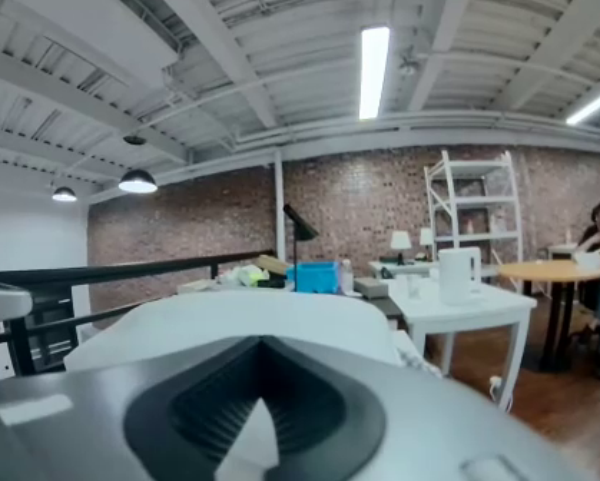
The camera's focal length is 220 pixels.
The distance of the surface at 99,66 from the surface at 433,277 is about 3.12 metres.
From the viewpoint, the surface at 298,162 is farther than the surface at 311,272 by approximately 2.01 metres.
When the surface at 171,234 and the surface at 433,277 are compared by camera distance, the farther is the surface at 171,234.
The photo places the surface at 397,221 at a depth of 2.98 metres.
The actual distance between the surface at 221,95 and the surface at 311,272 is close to 1.92 metres.
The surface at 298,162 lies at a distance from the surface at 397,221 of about 1.70 metres.
